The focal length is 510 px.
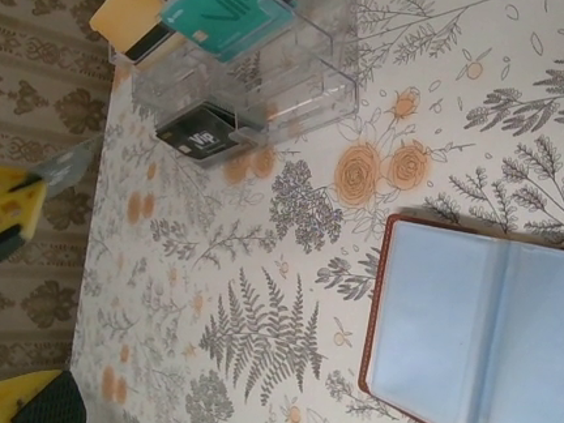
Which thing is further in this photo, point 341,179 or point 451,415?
point 341,179

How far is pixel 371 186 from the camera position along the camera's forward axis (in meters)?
0.314

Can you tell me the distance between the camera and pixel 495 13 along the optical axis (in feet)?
0.841

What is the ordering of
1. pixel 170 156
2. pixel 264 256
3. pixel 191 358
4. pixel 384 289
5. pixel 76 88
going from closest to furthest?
1. pixel 384 289
2. pixel 264 256
3. pixel 191 358
4. pixel 170 156
5. pixel 76 88

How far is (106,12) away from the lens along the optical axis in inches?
15.92

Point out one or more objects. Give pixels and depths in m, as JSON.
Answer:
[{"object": "thin card", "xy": [69, 161], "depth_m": 0.370}]

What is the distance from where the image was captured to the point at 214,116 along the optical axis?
0.395 meters

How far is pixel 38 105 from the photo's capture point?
738 mm

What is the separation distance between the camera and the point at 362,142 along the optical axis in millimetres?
325

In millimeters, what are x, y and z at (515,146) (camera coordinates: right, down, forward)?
(114, -32, 240)

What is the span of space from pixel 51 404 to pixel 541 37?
0.249 metres

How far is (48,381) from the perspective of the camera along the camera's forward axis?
0.088 metres

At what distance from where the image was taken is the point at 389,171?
30.3cm

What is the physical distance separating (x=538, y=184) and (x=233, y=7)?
215mm

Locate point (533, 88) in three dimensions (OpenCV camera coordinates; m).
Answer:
(0.122, -0.060, 0.235)

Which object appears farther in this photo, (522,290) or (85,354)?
(85,354)

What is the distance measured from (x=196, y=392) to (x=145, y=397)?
103mm

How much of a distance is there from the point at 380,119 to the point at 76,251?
60.0cm
